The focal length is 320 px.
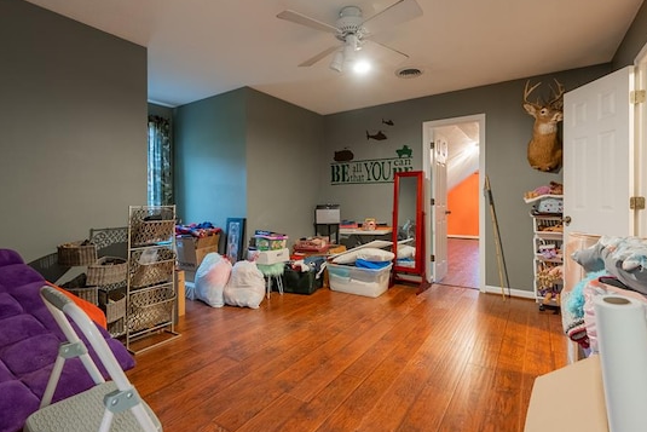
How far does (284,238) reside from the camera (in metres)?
3.82

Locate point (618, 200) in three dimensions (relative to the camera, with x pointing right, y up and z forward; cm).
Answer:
(219, 12, 225)

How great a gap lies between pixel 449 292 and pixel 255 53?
11.3 feet

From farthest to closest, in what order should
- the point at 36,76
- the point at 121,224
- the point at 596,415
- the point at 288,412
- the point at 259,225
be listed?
the point at 259,225
the point at 121,224
the point at 36,76
the point at 288,412
the point at 596,415

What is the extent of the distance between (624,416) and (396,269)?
3.86 meters

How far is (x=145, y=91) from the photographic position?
2.91 m

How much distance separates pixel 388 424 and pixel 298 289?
2.28 metres

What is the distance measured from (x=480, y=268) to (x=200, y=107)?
14.0ft

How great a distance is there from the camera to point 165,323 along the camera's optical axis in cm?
279

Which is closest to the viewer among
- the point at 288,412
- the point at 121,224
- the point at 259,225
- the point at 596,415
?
the point at 596,415

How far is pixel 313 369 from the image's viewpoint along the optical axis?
216 centimetres

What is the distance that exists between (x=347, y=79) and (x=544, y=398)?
3463mm

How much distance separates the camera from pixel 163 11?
2.31m

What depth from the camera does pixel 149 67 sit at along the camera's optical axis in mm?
3292

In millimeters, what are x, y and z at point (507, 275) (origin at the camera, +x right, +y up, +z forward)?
(2185, -695, 3696)

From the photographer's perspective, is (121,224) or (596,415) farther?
(121,224)

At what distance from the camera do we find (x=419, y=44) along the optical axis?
8.93 feet

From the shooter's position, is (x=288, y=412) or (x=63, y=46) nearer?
(x=288, y=412)

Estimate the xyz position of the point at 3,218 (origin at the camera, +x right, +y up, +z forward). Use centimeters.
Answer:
(-213, -1, 220)

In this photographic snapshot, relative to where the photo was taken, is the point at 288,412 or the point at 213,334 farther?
the point at 213,334

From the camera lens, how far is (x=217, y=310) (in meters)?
3.33

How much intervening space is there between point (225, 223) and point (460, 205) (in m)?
6.74

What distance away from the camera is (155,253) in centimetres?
273
